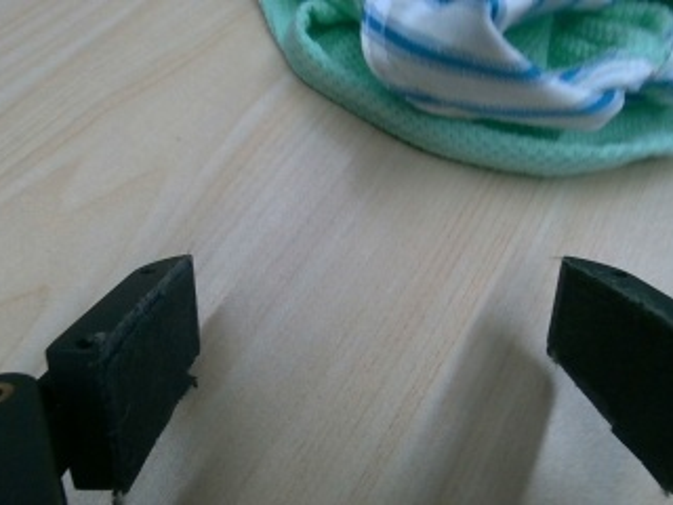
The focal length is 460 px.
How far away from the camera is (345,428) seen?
0.10 meters

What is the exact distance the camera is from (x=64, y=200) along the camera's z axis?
0.12 metres

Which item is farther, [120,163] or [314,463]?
[120,163]

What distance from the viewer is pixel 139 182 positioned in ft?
0.41

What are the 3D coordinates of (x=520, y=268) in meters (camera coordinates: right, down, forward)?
(0.047, 0.004, 0.117)

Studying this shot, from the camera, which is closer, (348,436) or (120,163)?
(348,436)

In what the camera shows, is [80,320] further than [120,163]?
No

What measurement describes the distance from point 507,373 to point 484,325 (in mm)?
12

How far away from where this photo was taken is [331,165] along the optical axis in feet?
0.42

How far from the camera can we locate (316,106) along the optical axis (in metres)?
0.14

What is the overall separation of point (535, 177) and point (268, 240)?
77 mm

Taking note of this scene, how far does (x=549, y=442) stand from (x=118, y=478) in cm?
8.6

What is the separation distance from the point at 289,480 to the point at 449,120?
98mm

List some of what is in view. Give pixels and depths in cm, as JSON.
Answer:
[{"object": "green cloth", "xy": [518, 148], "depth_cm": 12.3}]

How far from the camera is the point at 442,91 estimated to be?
11.7 centimetres

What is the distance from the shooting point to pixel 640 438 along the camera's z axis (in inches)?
2.78

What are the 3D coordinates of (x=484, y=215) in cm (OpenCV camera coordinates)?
(4.0, -1.0, 12.3)

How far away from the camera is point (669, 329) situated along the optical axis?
0.212ft
